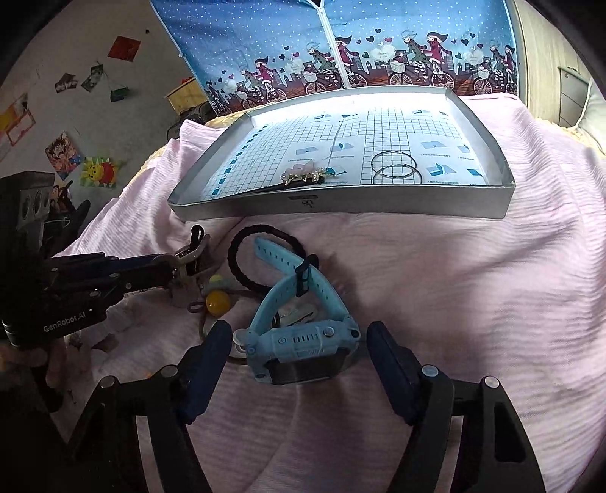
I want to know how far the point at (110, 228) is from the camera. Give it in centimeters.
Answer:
27.1 cm.
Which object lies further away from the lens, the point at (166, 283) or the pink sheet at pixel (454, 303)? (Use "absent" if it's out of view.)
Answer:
The point at (166, 283).
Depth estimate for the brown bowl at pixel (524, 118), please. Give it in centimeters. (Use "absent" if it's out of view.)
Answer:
absent
